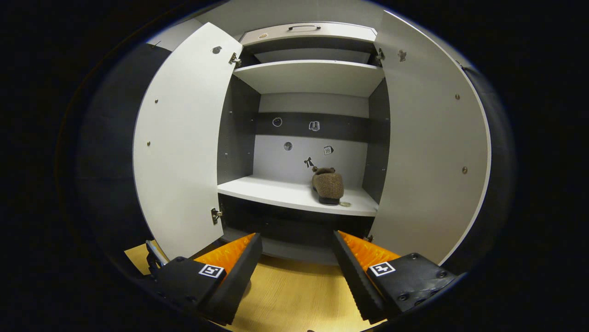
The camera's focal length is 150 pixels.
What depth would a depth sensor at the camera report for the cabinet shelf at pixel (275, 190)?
Roughly 46.6 cm from the viewpoint.
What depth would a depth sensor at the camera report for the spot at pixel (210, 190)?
Roughly 38.7 cm from the viewpoint.
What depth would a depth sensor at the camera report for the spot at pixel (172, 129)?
Roughly 22.8 cm from the viewpoint.
